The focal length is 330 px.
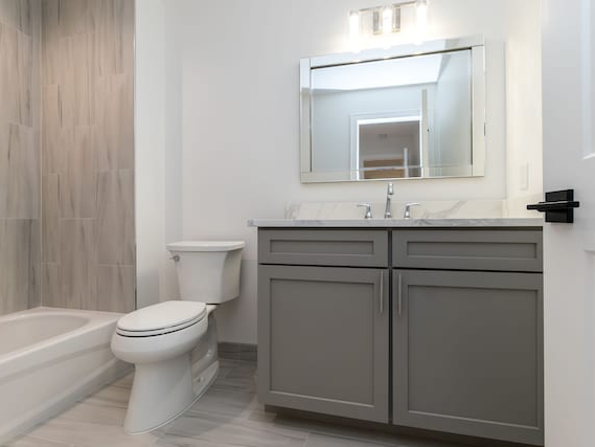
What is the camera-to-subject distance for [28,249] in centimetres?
214

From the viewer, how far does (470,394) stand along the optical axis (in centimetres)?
118

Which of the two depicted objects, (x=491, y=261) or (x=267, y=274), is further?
(x=267, y=274)

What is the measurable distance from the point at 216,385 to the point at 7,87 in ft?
6.99

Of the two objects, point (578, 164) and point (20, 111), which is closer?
point (578, 164)

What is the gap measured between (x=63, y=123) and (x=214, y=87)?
3.26ft

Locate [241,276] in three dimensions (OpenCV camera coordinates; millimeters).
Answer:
(-364, 347, 2137)

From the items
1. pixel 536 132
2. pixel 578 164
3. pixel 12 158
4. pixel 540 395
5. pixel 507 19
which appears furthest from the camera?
pixel 12 158

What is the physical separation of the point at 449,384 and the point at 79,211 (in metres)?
2.27

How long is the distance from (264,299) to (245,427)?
0.57 meters

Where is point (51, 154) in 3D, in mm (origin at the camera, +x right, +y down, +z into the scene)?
(-1595, -449, 2182)

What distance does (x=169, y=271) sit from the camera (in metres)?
2.25

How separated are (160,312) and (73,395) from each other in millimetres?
641

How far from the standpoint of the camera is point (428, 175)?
5.92 ft

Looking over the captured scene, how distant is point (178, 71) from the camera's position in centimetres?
226

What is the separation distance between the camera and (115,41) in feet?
6.71

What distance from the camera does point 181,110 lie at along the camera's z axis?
2269 millimetres

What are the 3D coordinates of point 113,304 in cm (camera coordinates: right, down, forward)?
(-114, 50, 206)

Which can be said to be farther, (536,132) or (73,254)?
(73,254)

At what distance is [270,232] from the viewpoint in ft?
4.72

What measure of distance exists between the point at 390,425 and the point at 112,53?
2512 millimetres

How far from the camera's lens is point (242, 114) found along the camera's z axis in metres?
2.14

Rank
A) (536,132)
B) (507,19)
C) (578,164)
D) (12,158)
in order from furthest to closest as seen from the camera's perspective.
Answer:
1. (12,158)
2. (507,19)
3. (536,132)
4. (578,164)
